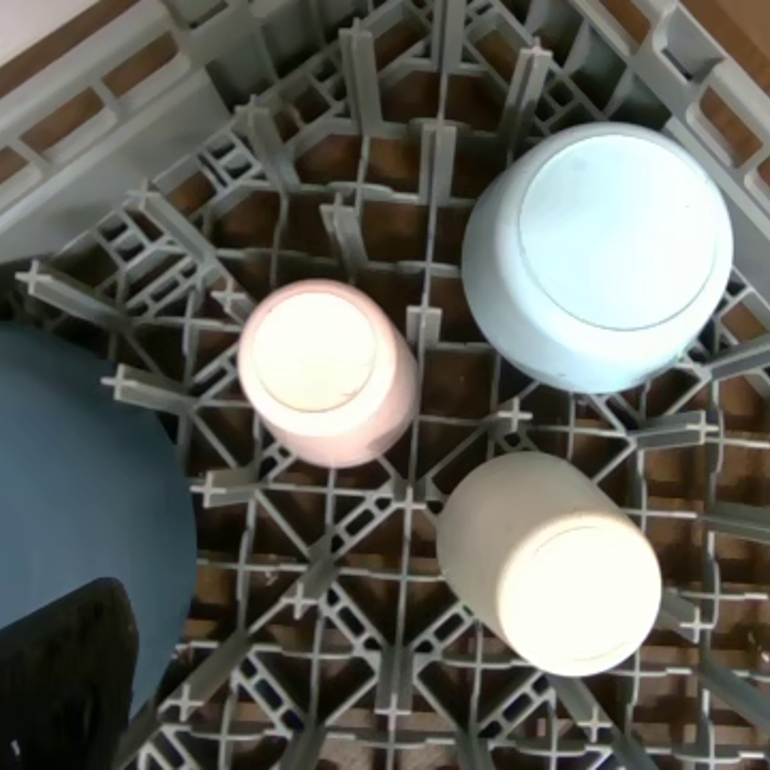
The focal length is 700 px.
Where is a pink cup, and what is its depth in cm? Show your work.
Location: (326, 360)
Edges: (264, 420), (391, 325)
Size in pixels = √((391 - 264)² + (420 - 325)²) = 159 px
Actual size ≈ 5.6 cm
Depth = focal length · actual size / size in pixels = 700 · 5.6 / 159 = 24.7 cm
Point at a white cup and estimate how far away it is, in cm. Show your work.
Location: (544, 555)
Edges: (489, 625), (612, 503)
Size in pixels = √((612 - 489)² + (625 - 503)²) = 173 px
Actual size ≈ 5.8 cm
Depth = focal length · actual size / size in pixels = 700 · 5.8 / 173 = 23.5 cm
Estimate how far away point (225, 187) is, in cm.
35.0
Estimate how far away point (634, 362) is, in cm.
28.2
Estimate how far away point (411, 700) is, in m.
0.323
